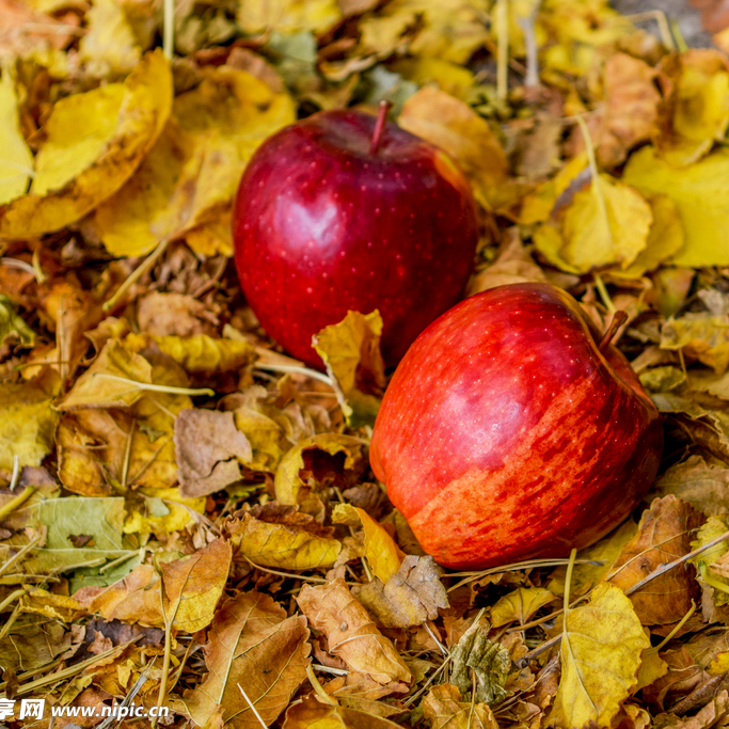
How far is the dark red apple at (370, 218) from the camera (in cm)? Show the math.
Endpoints: (386, 103), (388, 365)
Physical size ≈ 7.1 cm
Size in pixels = √((388 - 386)² + (365 - 103)²) = 262 px
Focal length ≈ 2050 px
Distance from the camera = focal length · physical size / size in pixels = 2050 · 7.1 / 262 = 55.6 cm
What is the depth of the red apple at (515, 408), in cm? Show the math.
Endpoints: (370, 438), (663, 436)
Physical size ≈ 7.4 cm
Size in pixels = √((663 - 370)² + (438 - 436)²) = 293 px
Distance from the camera = focal length · physical size / size in pixels = 2050 · 7.4 / 293 = 51.8 cm
